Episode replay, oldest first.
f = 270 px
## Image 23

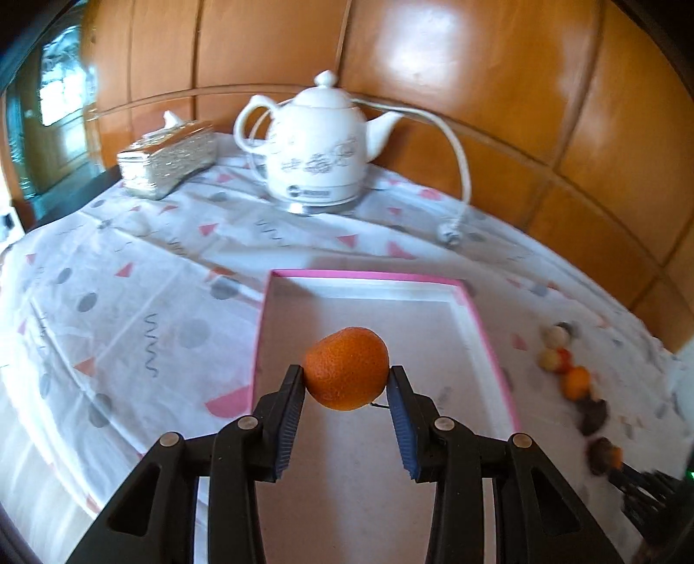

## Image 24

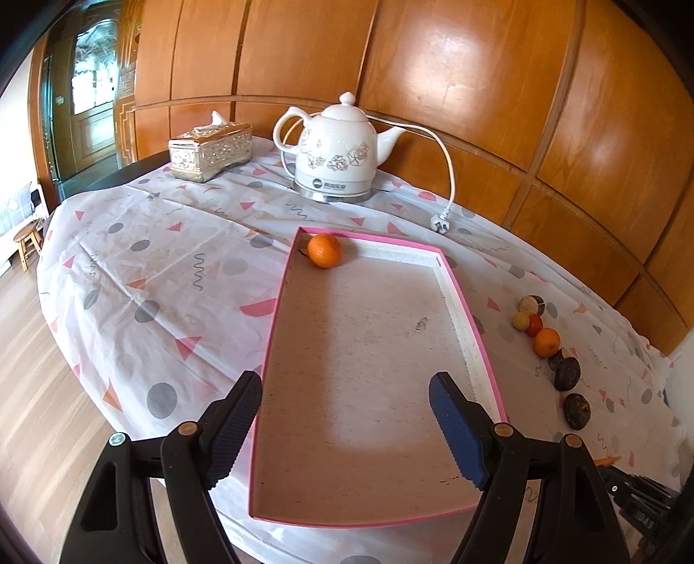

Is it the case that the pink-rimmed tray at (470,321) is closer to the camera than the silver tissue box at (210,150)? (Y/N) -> Y
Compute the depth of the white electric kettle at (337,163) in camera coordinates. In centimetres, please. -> Around 39.0 centimeters.
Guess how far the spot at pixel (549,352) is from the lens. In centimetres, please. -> The spot at pixel (549,352) sits about 26.3 centimeters away.
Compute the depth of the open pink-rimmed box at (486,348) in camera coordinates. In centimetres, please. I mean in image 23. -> About 20.4 centimeters from the camera.
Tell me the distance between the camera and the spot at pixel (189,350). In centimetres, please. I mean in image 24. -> The camera is 20.1 centimeters from the spot at pixel (189,350).
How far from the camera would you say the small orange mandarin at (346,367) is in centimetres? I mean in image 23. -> 9.9 centimeters.
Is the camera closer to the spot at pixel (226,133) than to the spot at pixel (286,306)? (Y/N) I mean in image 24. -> N
